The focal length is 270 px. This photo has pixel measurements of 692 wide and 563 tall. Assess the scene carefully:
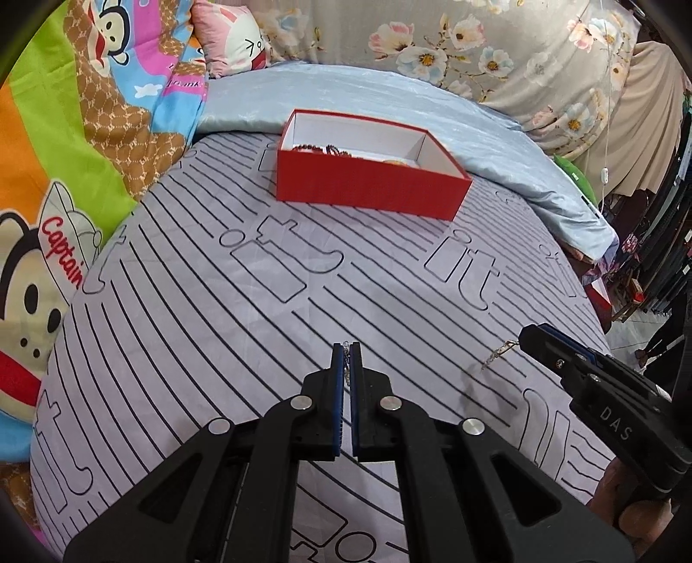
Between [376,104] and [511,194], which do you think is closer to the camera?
[511,194]

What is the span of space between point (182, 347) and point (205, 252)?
0.095m

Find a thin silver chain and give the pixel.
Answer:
(347, 373)

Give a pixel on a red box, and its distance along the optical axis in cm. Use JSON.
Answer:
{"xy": [368, 191], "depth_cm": 28.6}

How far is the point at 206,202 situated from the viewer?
10.48 inches

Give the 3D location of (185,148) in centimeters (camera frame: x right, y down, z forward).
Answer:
(-28.0, -23.0, 36.0)

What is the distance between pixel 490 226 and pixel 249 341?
34.3 cm

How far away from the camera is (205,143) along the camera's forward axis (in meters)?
0.365

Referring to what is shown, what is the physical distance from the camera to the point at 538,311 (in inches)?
9.96

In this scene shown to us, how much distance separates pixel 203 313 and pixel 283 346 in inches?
2.75

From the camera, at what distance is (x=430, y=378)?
189mm

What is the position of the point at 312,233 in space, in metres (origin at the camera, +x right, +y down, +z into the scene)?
(-0.033, -0.048, 0.262)

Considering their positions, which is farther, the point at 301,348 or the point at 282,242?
the point at 282,242

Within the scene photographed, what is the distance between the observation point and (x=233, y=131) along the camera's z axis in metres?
0.403

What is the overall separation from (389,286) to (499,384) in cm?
13.6

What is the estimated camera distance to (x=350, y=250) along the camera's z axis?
25.7 centimetres

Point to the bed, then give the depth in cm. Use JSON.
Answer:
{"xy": [216, 329], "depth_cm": 18.2}

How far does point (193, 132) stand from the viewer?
1.190 feet

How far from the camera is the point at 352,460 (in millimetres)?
142
